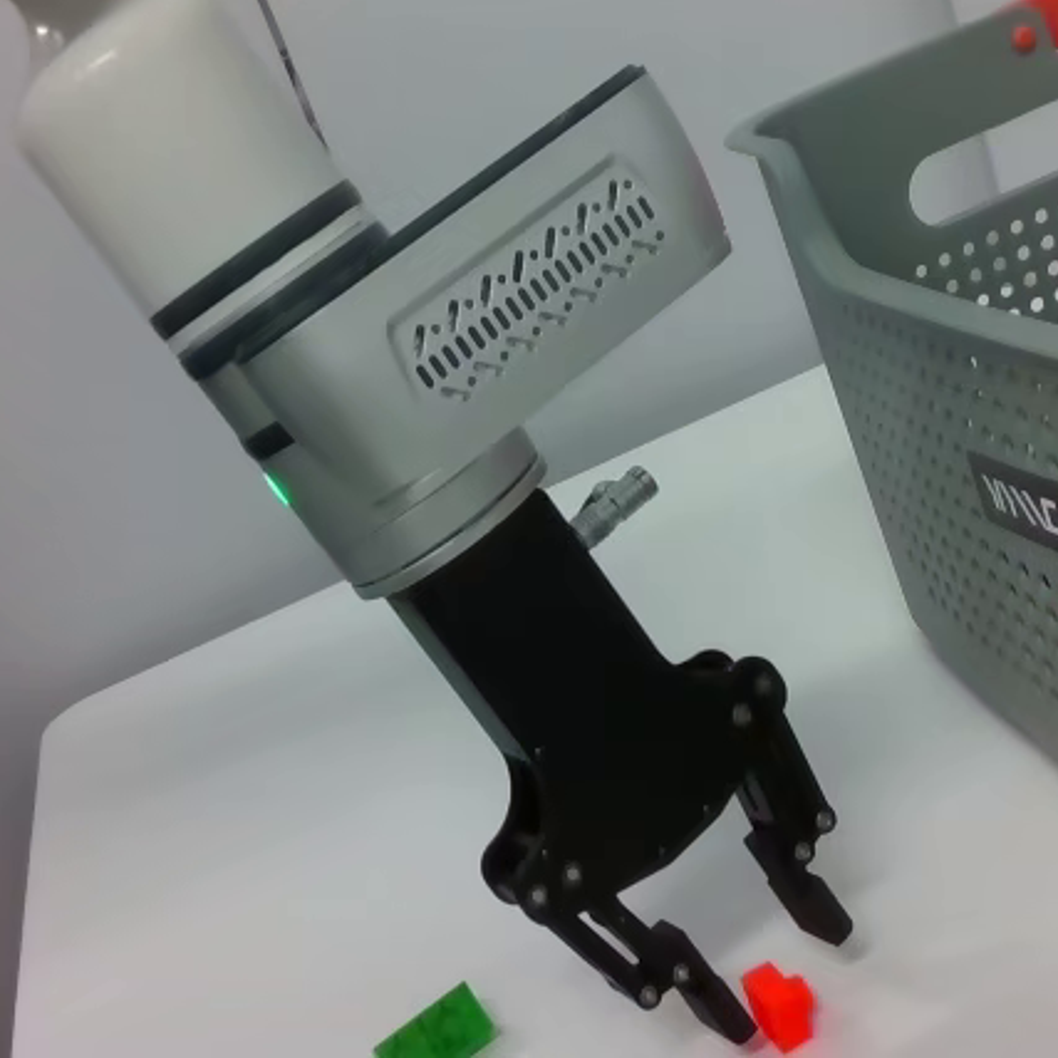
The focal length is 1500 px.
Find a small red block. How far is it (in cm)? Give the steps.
Pixel: (781, 1004)
Opposite edges: (757, 1017), (810, 990)
Span in pixels = sqrt((810 - 757)**2 + (1017 - 990)**2) = 59 px
Actual span ~ 1.6 cm
Depth = focal length * actual span / span in pixels = 1500 * 1.6 / 59 = 40.7 cm
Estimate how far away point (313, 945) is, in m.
0.52
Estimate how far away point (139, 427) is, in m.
0.81
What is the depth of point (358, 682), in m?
0.70
